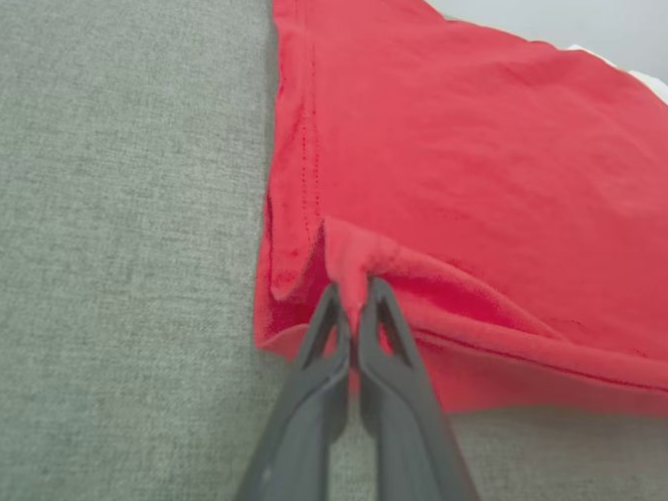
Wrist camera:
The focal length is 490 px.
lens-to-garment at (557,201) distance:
9.3 in
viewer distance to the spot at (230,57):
9.1 in
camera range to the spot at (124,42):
8.4 in
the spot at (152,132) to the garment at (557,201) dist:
7.3 in
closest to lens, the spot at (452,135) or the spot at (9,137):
the spot at (9,137)
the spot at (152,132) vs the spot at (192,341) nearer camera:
the spot at (192,341)
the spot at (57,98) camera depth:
7.0 in
